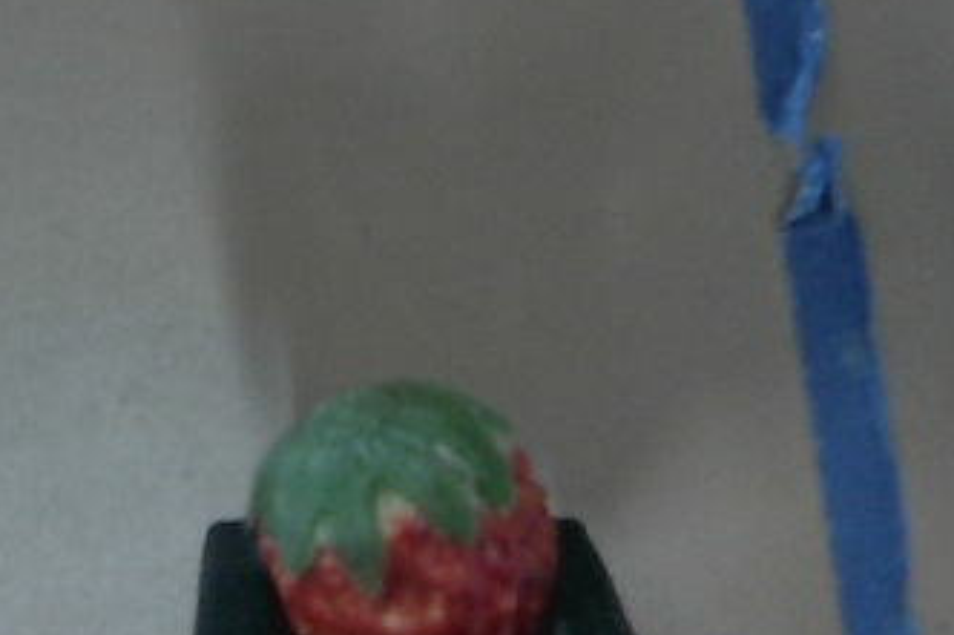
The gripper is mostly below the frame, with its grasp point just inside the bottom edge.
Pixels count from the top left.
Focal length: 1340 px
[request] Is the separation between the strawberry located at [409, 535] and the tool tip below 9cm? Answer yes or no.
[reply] yes
